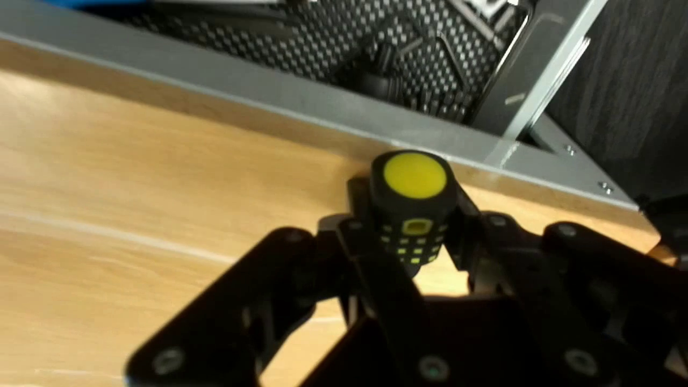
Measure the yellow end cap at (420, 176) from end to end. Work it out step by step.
Actual size: about 2.3 cm
Endpoints: (383, 176), (446, 176)
Size in the image = 446 - 383 = 63 px
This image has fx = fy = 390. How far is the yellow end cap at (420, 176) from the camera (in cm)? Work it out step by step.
Distance from the camera = focal length * actual size / size in the image = 390 * 2.3 / 63 = 14.2 cm
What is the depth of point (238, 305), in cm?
9.0
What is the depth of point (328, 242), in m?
0.12
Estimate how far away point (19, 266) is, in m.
0.18
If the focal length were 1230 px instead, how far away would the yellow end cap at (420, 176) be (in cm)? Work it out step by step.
Distance from the camera = focal length * actual size / size in the image = 1230 * 2.3 / 63 = 44.9 cm
